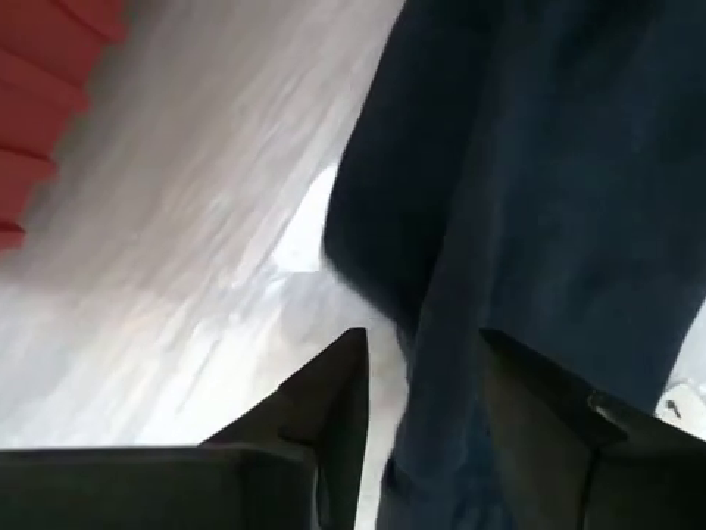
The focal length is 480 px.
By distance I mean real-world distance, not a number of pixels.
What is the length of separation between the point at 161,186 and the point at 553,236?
17.4 cm

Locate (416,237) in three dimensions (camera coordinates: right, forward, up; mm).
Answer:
(27, 198, 11)

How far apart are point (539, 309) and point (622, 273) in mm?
42

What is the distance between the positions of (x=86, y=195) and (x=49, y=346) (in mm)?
71

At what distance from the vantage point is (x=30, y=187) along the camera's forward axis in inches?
7.79

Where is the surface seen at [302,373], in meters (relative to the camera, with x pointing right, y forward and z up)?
(-0.009, 0.083, -0.019)

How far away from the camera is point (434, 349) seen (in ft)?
0.639

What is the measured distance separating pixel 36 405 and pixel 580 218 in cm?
25.6

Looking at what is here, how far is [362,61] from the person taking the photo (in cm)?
21.5

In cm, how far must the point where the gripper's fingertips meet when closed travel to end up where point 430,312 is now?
8.8

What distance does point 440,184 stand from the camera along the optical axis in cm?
19.5

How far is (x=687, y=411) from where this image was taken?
211 mm

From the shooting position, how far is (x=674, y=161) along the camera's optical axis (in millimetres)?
193

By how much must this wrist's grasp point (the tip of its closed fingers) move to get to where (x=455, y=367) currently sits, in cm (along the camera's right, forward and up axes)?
(2.6, 8.6, -2.2)

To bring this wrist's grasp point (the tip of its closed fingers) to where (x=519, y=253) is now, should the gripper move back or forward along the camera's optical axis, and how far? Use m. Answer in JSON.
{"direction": "forward", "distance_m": 0.085}

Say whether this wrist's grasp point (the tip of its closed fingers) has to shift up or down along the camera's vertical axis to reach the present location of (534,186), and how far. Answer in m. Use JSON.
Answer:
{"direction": "up", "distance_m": 0.052}

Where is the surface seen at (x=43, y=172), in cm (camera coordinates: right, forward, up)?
(-12.6, 20.0, 3.7)

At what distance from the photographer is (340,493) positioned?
7.4cm

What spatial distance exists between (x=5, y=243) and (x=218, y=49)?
12.0cm

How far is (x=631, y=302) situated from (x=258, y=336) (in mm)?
166

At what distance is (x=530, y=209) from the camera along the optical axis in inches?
7.59

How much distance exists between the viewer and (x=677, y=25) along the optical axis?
18.5 cm
